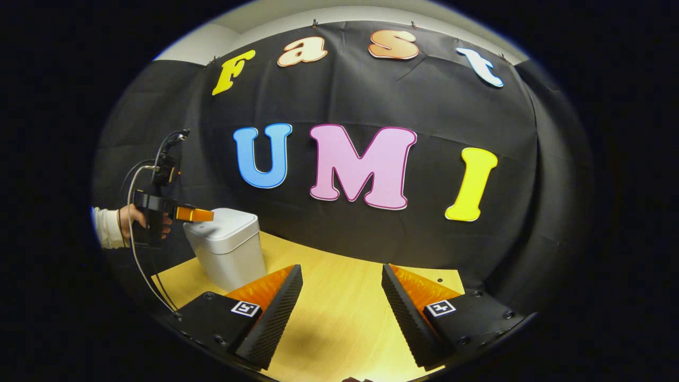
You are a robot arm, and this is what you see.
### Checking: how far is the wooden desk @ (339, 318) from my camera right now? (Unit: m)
Close to 0.420m.

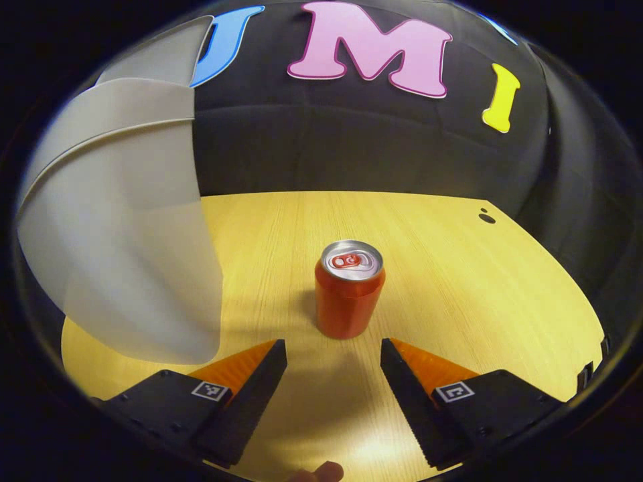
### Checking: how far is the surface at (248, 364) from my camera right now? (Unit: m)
Close to 0.104m.

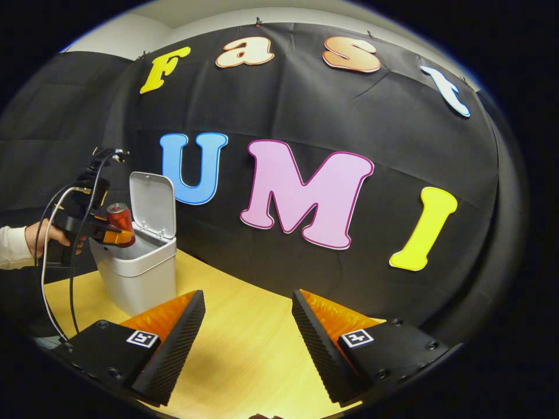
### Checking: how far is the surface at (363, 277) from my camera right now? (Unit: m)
Close to 0.553m.

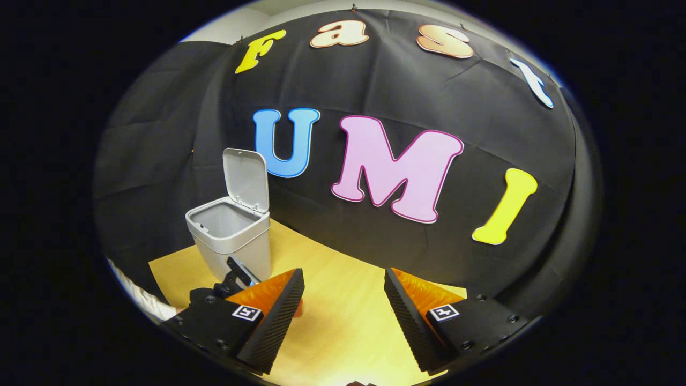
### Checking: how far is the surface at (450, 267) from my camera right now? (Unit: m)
Close to 0.539m.

